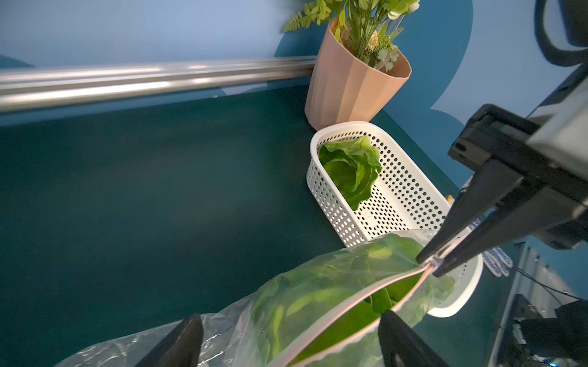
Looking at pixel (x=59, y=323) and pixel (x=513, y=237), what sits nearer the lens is pixel (x=513, y=237).
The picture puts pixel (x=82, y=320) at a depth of 9.0 inches.
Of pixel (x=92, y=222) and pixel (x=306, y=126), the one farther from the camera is pixel (x=306, y=126).
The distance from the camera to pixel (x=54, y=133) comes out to 12.3 inches.
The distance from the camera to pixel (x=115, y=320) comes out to 9.3 inches.
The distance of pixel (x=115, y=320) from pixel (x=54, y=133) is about 11.2 inches.
